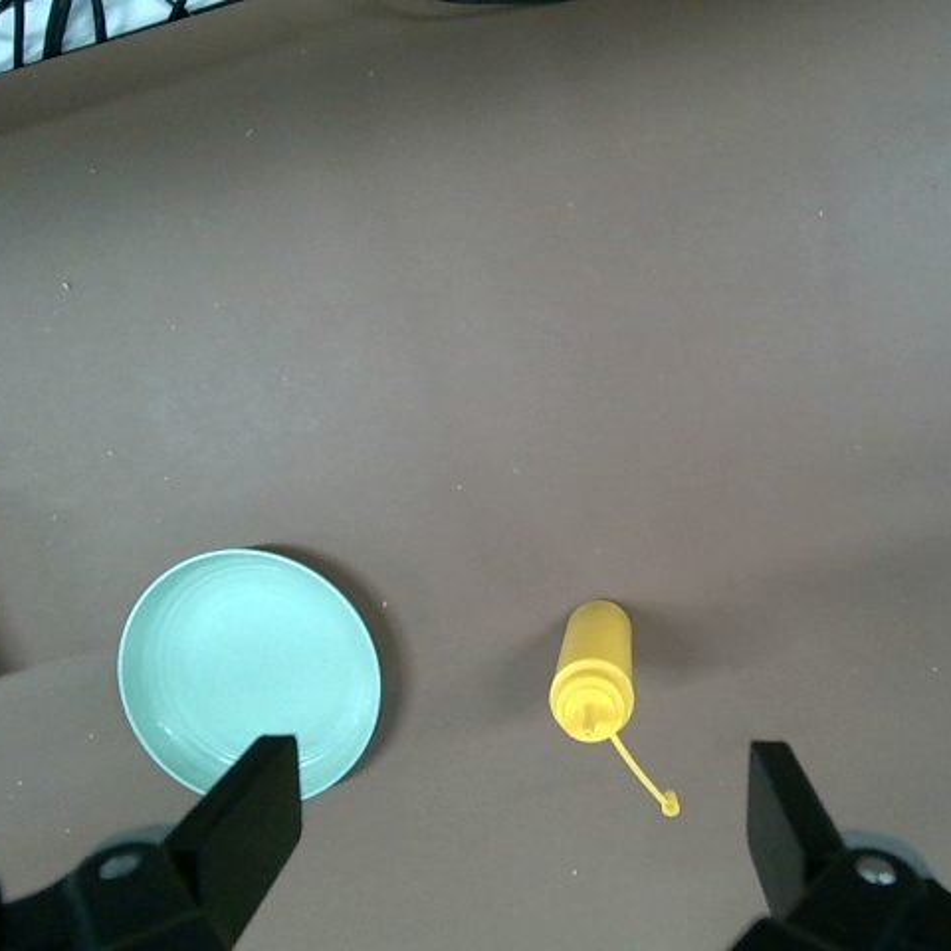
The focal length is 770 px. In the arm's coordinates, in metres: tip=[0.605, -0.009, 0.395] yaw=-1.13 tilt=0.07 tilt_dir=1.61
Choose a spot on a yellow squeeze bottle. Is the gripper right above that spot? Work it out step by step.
Yellow squeeze bottle: at (591, 688)
Spot straight below the gripper: (598, 512)
Error right in the picture ≈ 0.000 m
Error up in the picture ≈ -0.077 m
Picture right, in the arm's axes = (cos(yaw), sin(yaw)) = (cos(-1.13), sin(-1.13)) = (0.427, -0.904)
Picture up, in the arm's axes = (-sin(yaw), cos(yaw)) = (0.904, 0.427)
Move = error right × picture right + error up × picture up = 0.000 × (0.427, -0.904) + (-0.077) × (0.904, 0.427) = (-0.070, -0.033) m
Target = tip + move = (0.605, -0.009) + (-0.070, -0.033) = (0.535, -0.042) m
Length of the move = √((-0.070)² + (-0.033)²) = 0.077 m
Lined up (within 0.02 m)? 0.077 ≥ 0.02, so no
